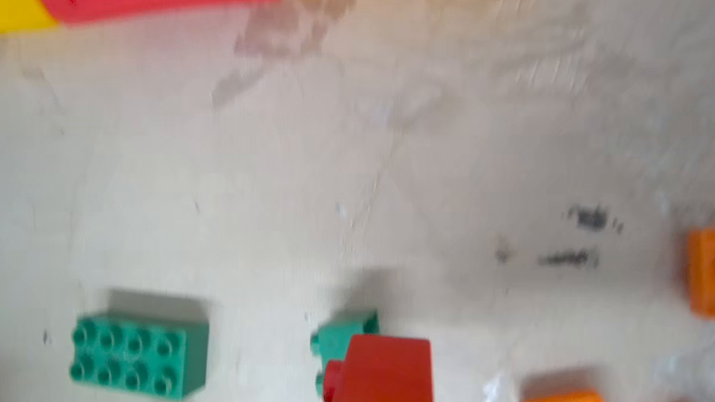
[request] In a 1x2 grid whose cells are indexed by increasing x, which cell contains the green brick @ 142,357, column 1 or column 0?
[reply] column 0
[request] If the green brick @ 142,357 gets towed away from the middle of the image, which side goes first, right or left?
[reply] left
